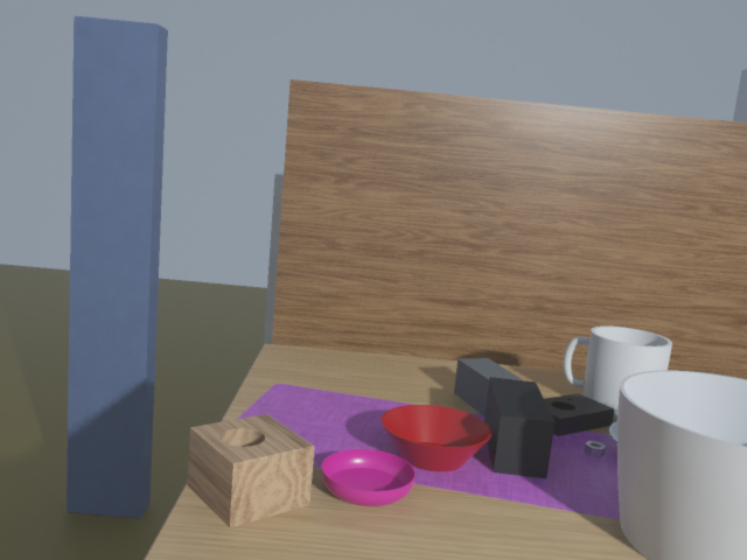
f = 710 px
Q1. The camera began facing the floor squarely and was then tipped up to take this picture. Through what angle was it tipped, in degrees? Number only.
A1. 80

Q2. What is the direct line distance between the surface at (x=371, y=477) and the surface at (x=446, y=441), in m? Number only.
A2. 0.124

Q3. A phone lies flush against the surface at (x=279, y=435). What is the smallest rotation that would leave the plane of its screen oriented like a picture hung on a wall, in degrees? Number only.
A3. 90

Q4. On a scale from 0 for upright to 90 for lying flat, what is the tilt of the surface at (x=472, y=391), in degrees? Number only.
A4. 0

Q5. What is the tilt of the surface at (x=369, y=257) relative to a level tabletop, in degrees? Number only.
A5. 90

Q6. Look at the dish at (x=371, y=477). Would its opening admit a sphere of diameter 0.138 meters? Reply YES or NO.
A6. NO

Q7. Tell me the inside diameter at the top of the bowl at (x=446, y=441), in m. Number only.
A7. 0.108

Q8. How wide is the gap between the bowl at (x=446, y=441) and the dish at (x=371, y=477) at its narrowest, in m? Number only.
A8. 0.014

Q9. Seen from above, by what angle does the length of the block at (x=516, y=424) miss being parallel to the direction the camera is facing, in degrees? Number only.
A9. 3

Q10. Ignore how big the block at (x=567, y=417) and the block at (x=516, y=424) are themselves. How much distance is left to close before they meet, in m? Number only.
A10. 0.023

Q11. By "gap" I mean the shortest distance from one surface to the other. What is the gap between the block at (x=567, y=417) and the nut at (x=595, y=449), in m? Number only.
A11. 0.040

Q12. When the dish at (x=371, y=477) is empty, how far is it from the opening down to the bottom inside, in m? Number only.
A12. 0.016

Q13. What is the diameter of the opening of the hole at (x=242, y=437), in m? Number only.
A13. 0.038

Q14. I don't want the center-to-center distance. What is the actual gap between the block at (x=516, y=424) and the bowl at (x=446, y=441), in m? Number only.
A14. 0.004

